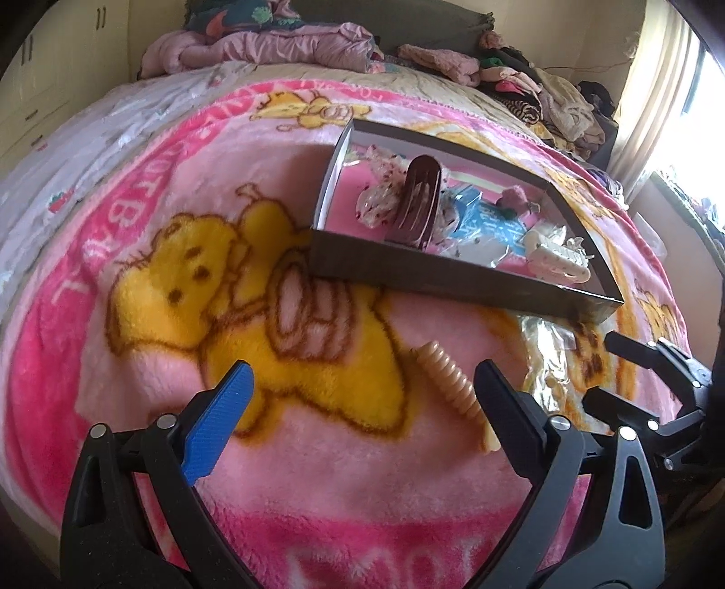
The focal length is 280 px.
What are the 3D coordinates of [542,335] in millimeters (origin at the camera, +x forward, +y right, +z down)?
(185, 142, 37)

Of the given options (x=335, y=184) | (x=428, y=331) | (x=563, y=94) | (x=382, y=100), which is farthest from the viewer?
(x=563, y=94)

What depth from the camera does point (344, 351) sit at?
0.156 meters

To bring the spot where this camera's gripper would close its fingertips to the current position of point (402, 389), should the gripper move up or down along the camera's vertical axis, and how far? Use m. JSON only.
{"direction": "down", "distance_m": 0.023}

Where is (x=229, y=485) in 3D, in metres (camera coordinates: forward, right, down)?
(0.093, -0.060, 0.089)

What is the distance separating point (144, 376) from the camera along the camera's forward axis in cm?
10.4

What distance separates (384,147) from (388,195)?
0.143m

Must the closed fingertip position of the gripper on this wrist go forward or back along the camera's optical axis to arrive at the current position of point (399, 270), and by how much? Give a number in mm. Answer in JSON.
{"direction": "forward", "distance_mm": 45}

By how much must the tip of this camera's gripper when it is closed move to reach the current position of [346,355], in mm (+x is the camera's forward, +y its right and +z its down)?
(25, -8, 3)

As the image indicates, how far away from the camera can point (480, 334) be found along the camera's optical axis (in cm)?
18.2

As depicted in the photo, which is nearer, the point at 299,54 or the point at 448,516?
the point at 448,516

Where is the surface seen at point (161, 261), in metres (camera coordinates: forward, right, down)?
(0.172, -0.152, -0.021)

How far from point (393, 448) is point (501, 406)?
0.072 metres

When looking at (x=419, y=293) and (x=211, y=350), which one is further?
(x=419, y=293)

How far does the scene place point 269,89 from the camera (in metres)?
0.422

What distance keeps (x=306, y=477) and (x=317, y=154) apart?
1.002ft

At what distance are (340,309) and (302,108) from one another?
411 millimetres

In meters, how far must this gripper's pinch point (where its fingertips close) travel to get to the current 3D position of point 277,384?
0.047

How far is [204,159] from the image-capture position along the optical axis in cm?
25.4

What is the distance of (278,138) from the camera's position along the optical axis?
0.310m

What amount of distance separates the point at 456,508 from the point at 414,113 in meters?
0.611

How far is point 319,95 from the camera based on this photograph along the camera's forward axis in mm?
454

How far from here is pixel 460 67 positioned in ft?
3.658

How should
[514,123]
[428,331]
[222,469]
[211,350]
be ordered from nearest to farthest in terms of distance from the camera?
[222,469], [211,350], [428,331], [514,123]

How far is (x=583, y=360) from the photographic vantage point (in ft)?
0.603

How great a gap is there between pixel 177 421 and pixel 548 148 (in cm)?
92.9

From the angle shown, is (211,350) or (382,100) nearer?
(211,350)
